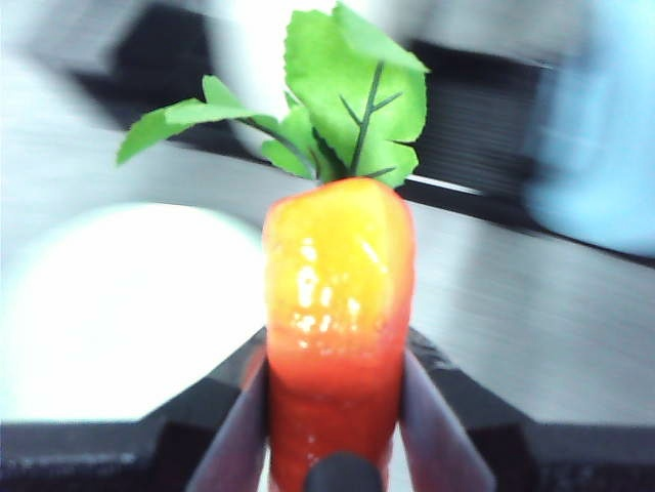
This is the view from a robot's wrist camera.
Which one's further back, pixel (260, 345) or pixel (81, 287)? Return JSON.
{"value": "pixel (81, 287)"}
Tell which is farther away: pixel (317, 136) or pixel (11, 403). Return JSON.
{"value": "pixel (11, 403)"}
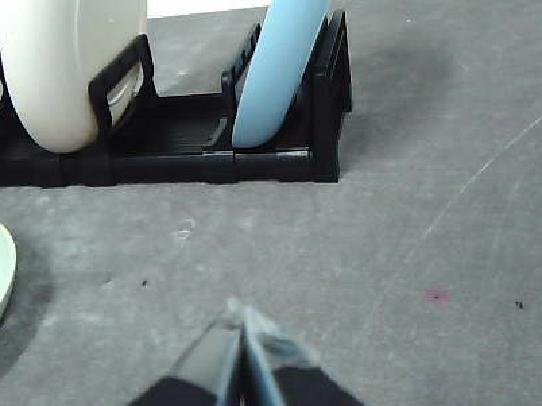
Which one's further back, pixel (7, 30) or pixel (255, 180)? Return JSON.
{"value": "pixel (255, 180)"}
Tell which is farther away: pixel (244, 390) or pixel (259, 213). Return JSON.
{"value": "pixel (259, 213)"}
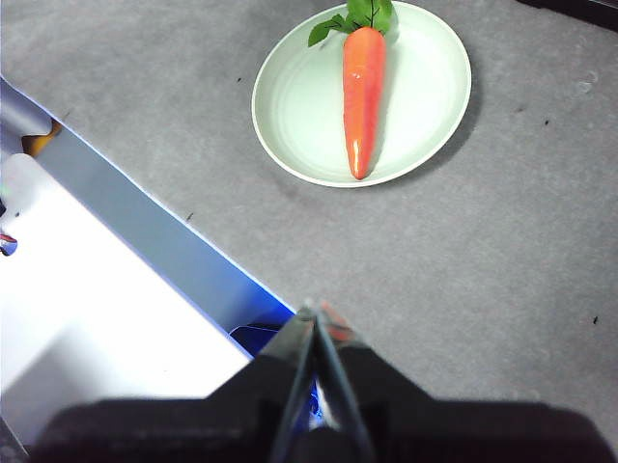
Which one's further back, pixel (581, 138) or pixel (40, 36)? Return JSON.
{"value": "pixel (40, 36)"}
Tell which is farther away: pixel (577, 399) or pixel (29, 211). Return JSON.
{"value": "pixel (29, 211)"}
